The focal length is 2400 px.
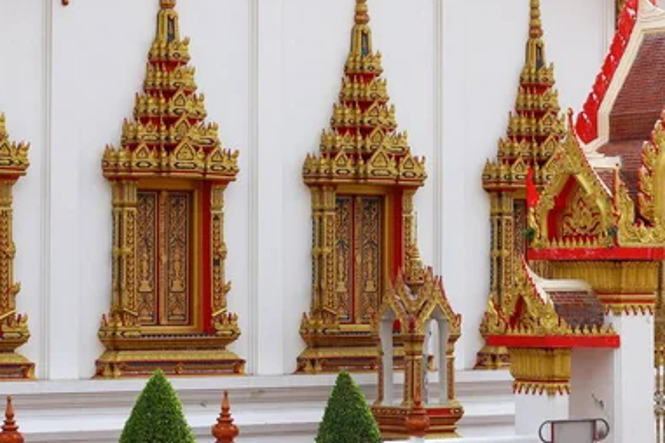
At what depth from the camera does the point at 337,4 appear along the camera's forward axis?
22.8m

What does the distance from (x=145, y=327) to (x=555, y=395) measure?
14.5 feet

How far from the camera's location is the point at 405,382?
2155cm

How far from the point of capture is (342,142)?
22512 millimetres

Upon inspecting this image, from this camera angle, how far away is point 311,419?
72.3 feet

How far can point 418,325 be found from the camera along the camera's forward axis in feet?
70.5

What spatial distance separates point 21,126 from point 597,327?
5.43 metres

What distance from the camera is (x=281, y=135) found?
22.3 meters

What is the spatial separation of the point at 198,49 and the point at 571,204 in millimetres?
4419

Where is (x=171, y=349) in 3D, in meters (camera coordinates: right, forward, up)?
(-1.44, 21.48, -1.15)

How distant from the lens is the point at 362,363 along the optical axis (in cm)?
2259

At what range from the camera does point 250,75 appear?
2214 centimetres

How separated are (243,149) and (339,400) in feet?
16.2

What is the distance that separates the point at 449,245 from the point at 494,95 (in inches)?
64.2

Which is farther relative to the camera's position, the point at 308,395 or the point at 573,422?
the point at 308,395

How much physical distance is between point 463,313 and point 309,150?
2379 mm

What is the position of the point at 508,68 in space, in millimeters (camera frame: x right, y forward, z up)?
(1759, 23969, 1524)

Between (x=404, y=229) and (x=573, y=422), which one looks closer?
(x=573, y=422)

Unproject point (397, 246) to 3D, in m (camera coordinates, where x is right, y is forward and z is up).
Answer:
(0.62, 22.97, -0.24)

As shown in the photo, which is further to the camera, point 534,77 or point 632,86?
point 534,77

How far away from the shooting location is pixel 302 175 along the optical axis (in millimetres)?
22418
